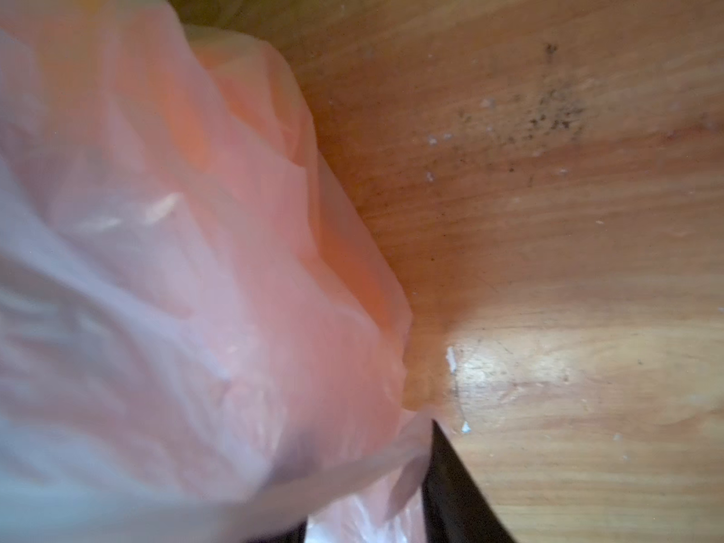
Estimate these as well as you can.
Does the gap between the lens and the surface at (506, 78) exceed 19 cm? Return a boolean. false
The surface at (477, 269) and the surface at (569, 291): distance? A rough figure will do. ~4 cm
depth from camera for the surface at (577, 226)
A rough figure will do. ~12 cm
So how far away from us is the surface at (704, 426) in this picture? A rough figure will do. ~12 cm
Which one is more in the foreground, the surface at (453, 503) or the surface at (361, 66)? the surface at (453, 503)
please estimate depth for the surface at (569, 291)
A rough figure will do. ~13 cm
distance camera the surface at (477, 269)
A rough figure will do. ~14 cm
